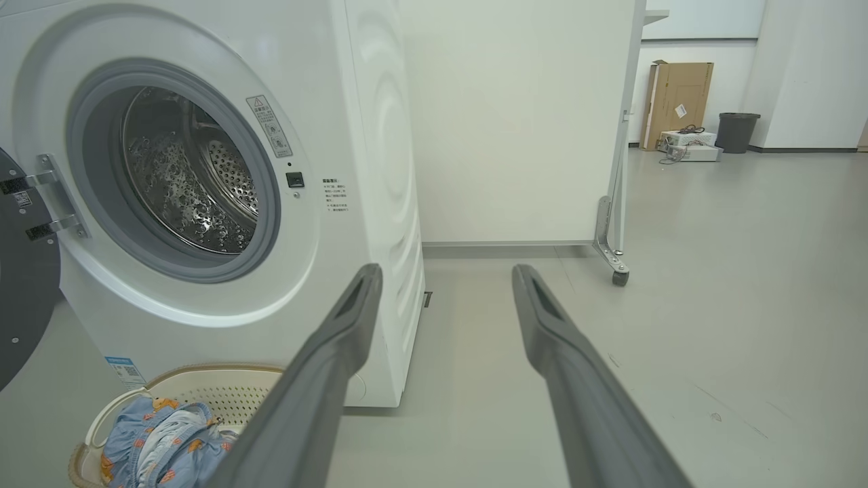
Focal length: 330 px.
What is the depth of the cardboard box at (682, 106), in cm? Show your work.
True size ≈ 44.9 cm
Edge pixels: (646, 101), (704, 110)
Size in the image = √((704 - 646)² + (110 - 101)²) = 59 px
Depth = focal length × true size / size in the image = 330 × 44.9 / 59 = 251.1 cm
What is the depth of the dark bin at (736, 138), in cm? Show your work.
True size ≈ 26.4 cm
Edge pixels: (734, 152), (740, 113)
Size in the image = √((740 - 734)² + (152 - 113)²) = 39 px
Depth = focal length × true size / size in the image = 330 × 26.4 / 39 = 223.4 cm
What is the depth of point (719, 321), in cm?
81.2
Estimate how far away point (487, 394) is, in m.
0.672
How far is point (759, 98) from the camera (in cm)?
225.8
